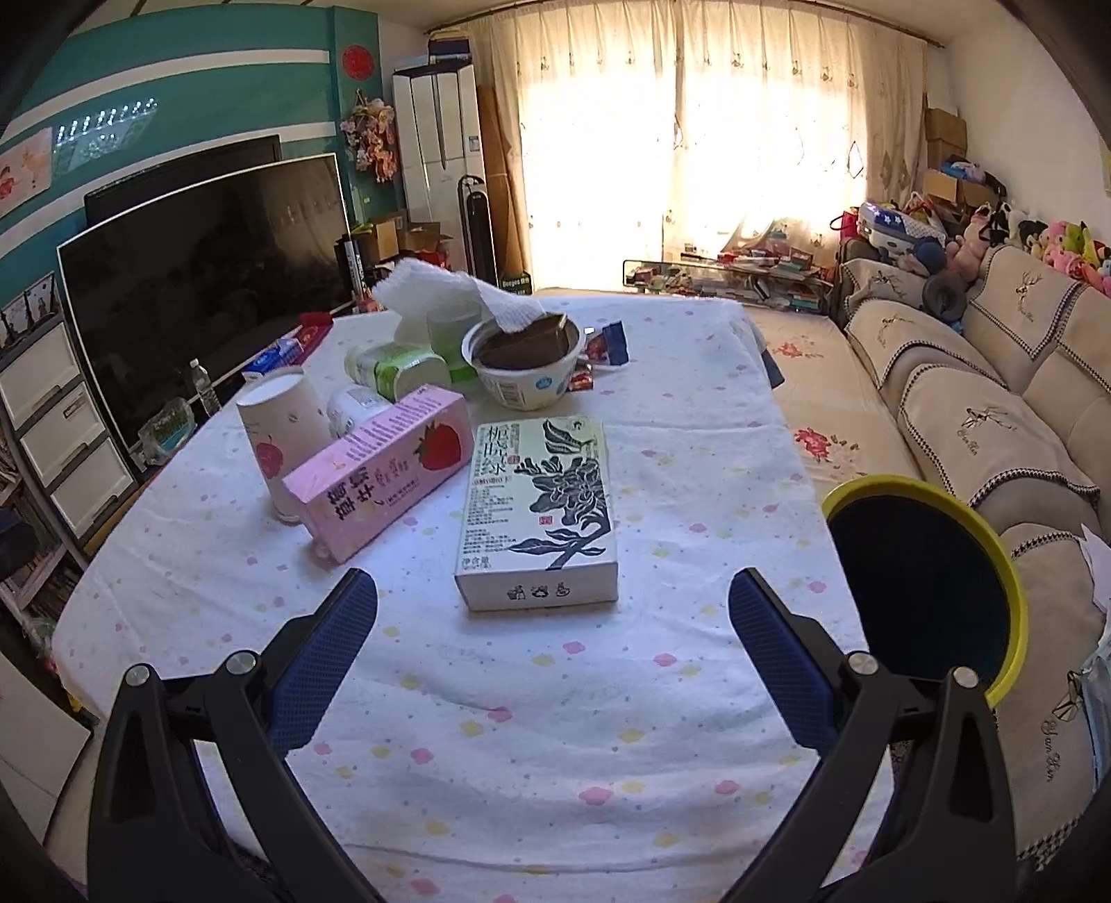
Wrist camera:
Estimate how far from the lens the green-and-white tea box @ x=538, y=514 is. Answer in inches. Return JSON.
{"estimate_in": 8.0}
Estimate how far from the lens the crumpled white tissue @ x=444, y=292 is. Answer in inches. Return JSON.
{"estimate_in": 12.8}
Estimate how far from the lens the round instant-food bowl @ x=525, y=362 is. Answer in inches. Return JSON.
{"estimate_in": 11.6}
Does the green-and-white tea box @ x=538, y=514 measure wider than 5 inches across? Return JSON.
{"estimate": false}
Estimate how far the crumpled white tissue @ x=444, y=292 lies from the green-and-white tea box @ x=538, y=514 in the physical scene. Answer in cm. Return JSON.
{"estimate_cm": 21.7}
